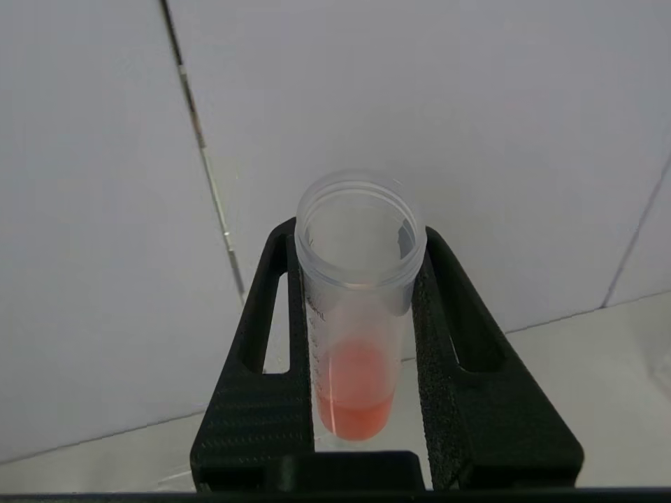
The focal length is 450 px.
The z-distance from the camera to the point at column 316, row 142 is 12.5 inches.
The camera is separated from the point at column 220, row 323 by 15.9 inches.
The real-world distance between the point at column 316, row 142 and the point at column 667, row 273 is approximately 17.5 inches.
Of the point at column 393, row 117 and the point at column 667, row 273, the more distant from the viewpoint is the point at column 667, row 273.
